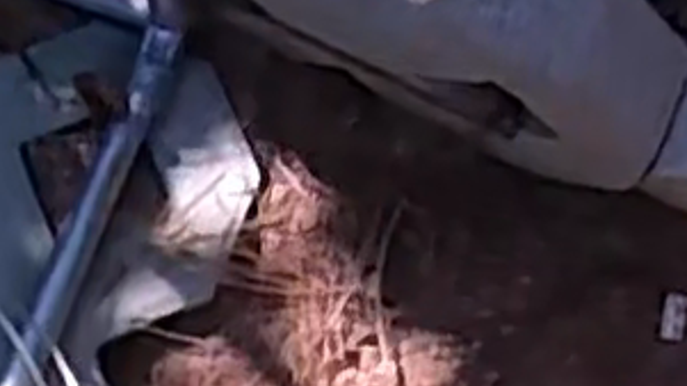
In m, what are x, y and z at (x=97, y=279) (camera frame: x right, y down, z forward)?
(-0.149, 0.052, 0.906)

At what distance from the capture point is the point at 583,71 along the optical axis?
816 millimetres

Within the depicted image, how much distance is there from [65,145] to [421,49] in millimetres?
241

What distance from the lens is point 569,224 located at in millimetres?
962

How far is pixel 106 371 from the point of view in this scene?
915mm

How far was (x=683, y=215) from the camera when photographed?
0.956 m

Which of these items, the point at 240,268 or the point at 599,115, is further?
the point at 240,268

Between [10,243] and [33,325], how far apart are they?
0.061m

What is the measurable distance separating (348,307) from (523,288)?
0.114 meters

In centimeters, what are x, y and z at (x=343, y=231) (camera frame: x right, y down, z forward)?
(0.0, 2.5, 95.2)

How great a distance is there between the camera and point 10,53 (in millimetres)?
946

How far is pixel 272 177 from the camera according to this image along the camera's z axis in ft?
3.116

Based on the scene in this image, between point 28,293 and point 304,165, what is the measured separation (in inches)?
7.53

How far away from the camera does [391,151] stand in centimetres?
95.5

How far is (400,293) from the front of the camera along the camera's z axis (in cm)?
95.8

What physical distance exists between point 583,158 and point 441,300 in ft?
0.449

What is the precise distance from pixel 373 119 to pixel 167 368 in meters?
0.203

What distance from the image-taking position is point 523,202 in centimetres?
96.2

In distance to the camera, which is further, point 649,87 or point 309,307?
point 309,307

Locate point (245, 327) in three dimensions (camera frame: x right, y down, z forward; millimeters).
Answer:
(-62, 85, 945)

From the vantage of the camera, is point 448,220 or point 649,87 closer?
point 649,87
